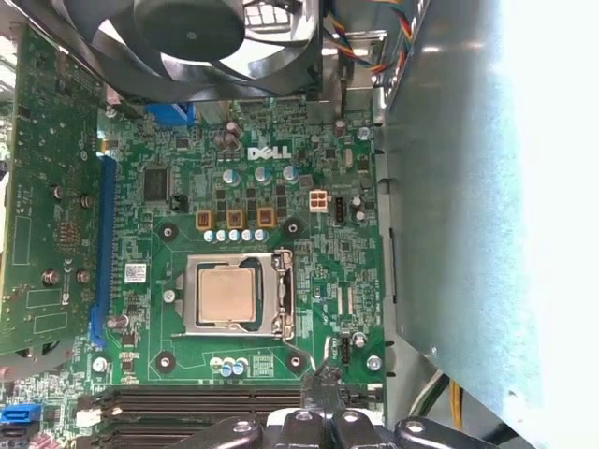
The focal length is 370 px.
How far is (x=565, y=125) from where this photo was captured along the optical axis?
7.3cm

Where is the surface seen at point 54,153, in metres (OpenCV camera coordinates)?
(-0.119, -0.037, 0.179)

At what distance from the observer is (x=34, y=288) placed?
0.165 m

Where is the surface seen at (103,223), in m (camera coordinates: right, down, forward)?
(-0.113, -0.004, 0.214)

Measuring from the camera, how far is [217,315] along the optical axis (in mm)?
208

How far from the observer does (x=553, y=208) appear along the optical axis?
0.072 m

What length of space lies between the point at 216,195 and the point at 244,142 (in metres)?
0.037

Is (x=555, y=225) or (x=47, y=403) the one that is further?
(x=47, y=403)

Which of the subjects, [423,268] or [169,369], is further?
[169,369]

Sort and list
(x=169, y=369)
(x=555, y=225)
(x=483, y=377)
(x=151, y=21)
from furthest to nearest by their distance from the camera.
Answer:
(x=169, y=369), (x=151, y=21), (x=483, y=377), (x=555, y=225)

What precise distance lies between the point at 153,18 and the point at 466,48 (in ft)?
0.320

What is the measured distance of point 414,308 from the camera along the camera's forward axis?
0.572ft

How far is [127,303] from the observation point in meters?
0.218

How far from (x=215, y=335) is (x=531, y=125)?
181 millimetres

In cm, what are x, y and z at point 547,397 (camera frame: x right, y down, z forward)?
(4.6, 3.1, 6.8)

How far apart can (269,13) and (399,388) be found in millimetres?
207

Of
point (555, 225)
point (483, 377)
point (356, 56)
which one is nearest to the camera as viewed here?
point (555, 225)

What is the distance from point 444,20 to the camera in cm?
11.7

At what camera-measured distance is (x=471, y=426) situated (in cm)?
20.8

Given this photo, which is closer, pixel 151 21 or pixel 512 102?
pixel 512 102

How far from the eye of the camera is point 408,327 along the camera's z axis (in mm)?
186

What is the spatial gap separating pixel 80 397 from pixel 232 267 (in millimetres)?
104

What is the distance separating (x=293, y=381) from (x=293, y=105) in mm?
162
